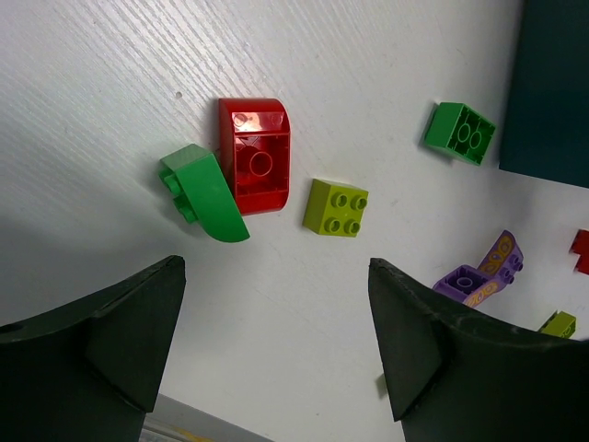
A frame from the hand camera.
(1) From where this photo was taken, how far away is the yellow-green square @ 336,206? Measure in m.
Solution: approx. 0.217 metres
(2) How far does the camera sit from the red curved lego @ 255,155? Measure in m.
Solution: approx. 0.182 metres
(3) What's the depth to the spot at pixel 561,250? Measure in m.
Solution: approx. 0.455 metres
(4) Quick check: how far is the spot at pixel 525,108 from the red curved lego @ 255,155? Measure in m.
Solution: approx. 0.238 metres
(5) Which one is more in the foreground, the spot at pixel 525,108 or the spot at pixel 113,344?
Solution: the spot at pixel 113,344
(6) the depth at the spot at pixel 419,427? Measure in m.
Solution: approx. 0.090 metres
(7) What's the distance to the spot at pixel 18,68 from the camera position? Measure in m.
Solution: approx. 0.142 metres
